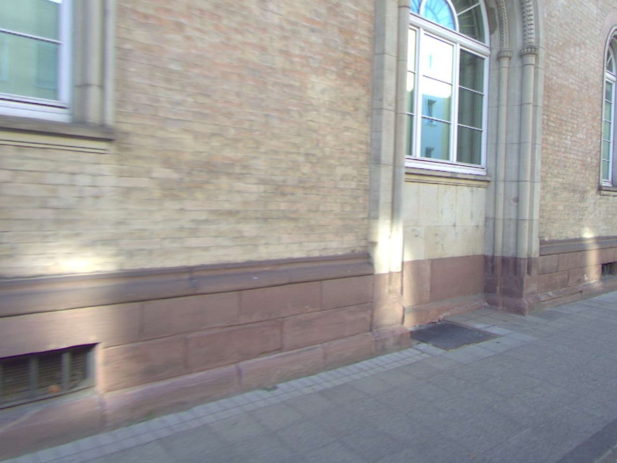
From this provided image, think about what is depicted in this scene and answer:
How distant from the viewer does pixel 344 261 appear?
13.8 feet

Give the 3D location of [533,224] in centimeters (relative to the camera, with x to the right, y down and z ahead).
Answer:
(305, -9, 633)

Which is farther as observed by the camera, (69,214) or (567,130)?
(567,130)

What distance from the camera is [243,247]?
11.8ft

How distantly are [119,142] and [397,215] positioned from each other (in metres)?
2.98

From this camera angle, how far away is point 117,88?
2.98m

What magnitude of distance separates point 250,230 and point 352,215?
3.53 feet

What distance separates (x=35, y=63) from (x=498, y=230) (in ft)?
18.2

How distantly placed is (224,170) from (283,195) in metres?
0.56

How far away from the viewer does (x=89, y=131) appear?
2.83 metres

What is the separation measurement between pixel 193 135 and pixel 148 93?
39cm

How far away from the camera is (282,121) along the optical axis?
12.4 ft

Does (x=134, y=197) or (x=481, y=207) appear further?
(x=481, y=207)

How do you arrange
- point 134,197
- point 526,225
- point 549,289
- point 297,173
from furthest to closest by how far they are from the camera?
1. point 549,289
2. point 526,225
3. point 297,173
4. point 134,197

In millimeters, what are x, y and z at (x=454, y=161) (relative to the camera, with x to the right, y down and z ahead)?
(1893, -868, 6050)

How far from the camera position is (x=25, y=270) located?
9.00 ft

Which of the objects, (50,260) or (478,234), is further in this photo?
(478,234)

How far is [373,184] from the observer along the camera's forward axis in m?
4.42

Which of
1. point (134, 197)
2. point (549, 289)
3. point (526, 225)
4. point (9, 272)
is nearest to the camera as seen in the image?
point (9, 272)

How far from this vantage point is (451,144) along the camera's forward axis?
5921 millimetres

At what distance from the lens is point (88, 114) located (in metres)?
2.90

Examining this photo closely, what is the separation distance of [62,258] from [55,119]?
2.74 feet

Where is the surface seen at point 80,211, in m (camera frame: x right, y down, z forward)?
(-1.37, -0.12, 2.90)
